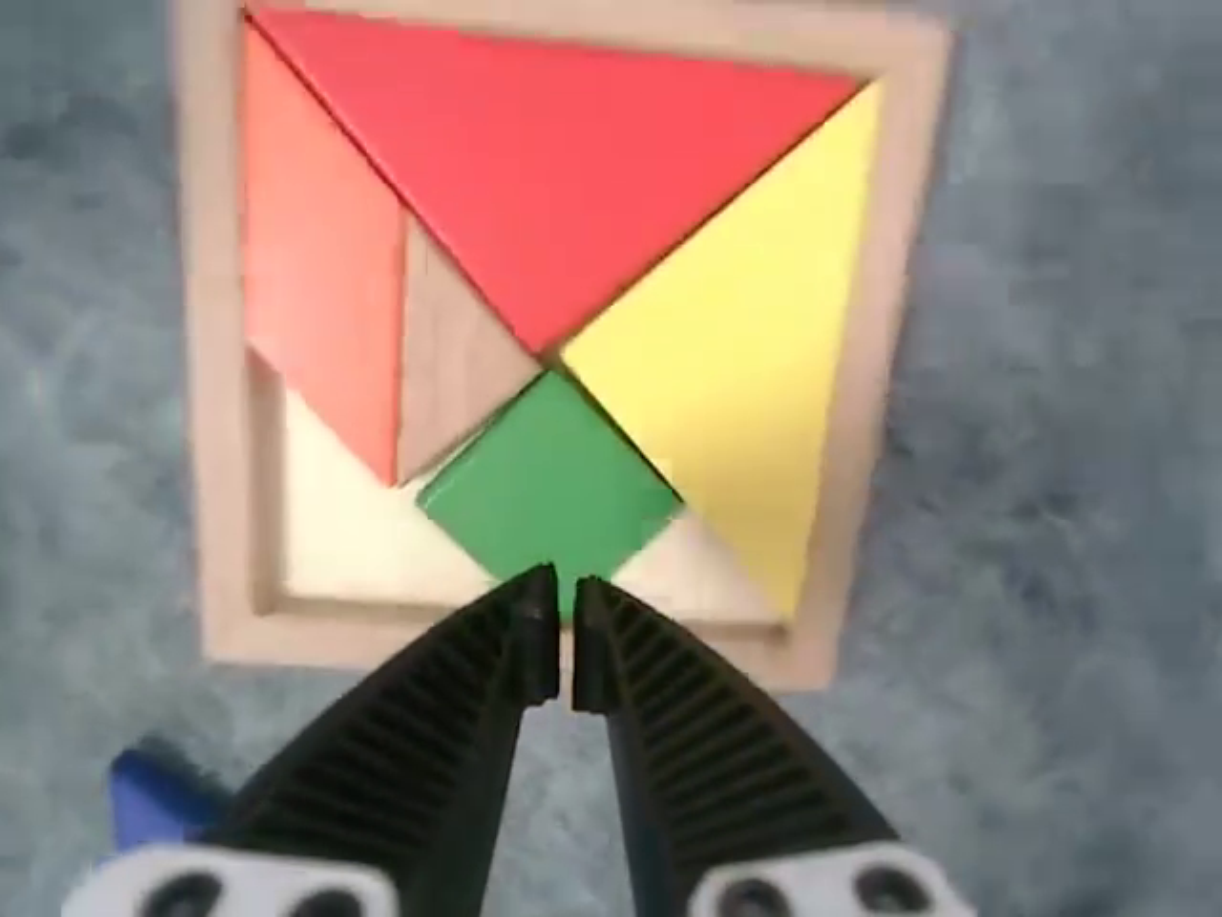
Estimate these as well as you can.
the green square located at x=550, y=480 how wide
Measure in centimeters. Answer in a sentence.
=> The estimated width of the green square located at x=550, y=480 is 3.6 cm.
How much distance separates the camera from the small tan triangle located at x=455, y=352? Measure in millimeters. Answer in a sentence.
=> The z-distance from the camera to the small tan triangle located at x=455, y=352 is 148 mm.
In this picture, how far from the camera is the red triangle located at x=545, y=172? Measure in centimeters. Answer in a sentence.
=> Seen from the camera, the red triangle located at x=545, y=172 lies at a depth of 14.0 cm.
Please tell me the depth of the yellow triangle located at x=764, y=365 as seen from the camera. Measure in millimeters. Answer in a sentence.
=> The z-distance from the camera to the yellow triangle located at x=764, y=365 is 152 mm.
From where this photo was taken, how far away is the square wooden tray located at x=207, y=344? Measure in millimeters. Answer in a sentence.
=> The square wooden tray located at x=207, y=344 sits 146 mm from the camera.
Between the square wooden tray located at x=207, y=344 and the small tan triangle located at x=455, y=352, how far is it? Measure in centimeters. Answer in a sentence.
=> A straight line from the small tan triangle located at x=455, y=352 to the square wooden tray located at x=207, y=344 would be 4.2 cm long.
